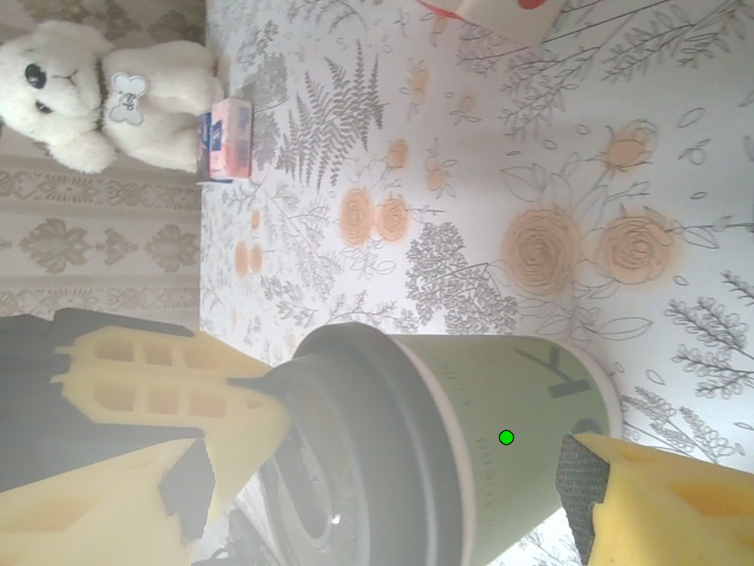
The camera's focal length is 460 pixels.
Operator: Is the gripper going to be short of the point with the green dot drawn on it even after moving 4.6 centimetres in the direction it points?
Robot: no
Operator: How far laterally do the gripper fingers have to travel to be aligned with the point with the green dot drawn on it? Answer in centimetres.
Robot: 3.3 centimetres right
